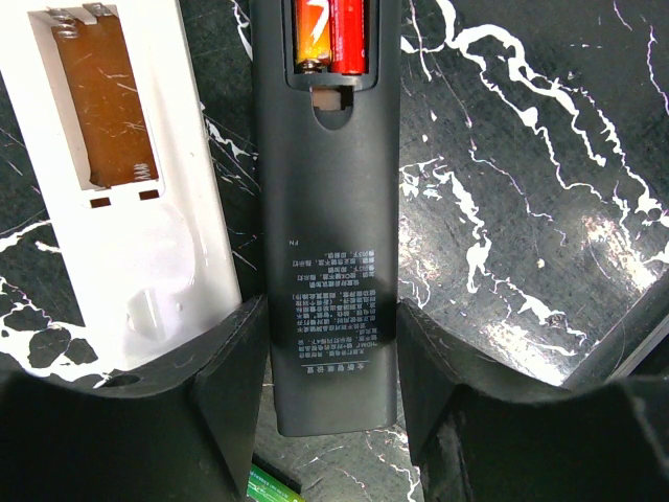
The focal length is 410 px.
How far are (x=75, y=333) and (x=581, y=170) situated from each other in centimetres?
20.2

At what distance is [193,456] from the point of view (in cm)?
6.8

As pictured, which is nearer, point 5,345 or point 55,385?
point 55,385

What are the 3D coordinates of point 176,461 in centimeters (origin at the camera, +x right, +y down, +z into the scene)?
(-2.5, 3.2, 6.3)

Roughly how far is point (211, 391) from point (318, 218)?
0.218 feet

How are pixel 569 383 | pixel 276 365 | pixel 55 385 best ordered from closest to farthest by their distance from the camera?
pixel 55 385 → pixel 276 365 → pixel 569 383

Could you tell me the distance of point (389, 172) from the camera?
129 mm

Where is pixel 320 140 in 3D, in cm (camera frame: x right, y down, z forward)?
(-0.5, -3.4, 12.3)

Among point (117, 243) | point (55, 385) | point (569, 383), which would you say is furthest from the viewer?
point (569, 383)

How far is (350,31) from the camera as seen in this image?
117mm

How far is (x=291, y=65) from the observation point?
118 millimetres

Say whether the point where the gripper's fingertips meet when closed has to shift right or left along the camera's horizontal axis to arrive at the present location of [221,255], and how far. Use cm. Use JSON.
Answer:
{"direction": "left", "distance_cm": 3.5}

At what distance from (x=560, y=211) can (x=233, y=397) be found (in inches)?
5.78

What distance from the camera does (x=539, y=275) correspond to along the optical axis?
0.172 m

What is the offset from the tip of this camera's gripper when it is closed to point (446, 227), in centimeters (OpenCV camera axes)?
(4.5, -3.0, 1.0)

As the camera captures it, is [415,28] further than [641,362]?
No

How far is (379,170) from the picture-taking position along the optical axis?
128 millimetres

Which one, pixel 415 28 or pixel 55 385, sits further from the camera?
pixel 415 28

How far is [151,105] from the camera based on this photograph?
4.40 inches

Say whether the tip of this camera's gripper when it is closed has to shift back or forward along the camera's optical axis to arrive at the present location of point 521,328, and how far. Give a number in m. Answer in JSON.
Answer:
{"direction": "forward", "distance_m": 0.027}

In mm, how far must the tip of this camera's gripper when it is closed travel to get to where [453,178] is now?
67

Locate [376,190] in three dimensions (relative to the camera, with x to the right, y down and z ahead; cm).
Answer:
(1.3, -2.0, 12.9)

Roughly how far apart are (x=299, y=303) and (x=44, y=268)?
86mm

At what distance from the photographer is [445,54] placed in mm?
144

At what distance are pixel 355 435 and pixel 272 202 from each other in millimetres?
108

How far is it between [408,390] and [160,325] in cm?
8.0

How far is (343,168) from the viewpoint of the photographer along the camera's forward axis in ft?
0.413
